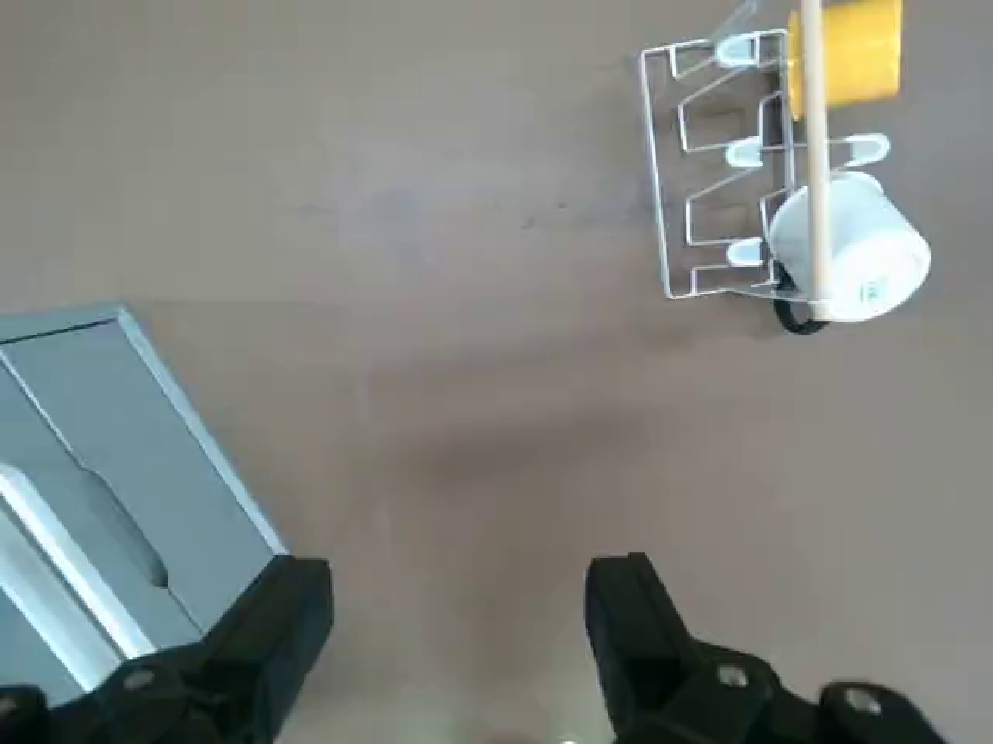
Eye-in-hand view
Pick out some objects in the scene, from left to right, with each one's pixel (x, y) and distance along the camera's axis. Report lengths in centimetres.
white wire mug rack: [788, 254]; 48.4 cm
yellow mug: [863, 39]; 40.4 cm
white mug: [880, 261]; 43.6 cm

